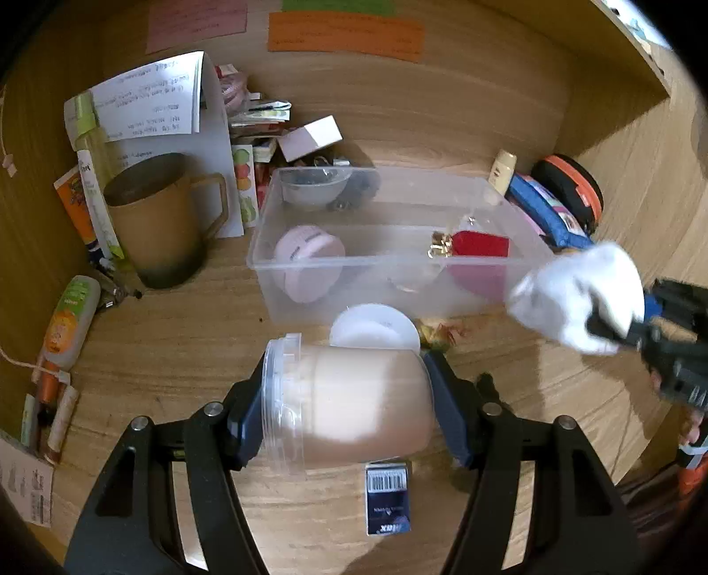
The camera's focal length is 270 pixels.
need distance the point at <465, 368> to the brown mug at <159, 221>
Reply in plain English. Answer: 286 millimeters
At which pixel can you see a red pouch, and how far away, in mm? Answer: <480, 246>, 265 millimeters
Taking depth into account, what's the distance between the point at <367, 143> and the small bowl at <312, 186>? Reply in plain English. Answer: roughly 139 millimeters
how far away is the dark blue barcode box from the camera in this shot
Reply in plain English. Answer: Looks like 127 millimeters.
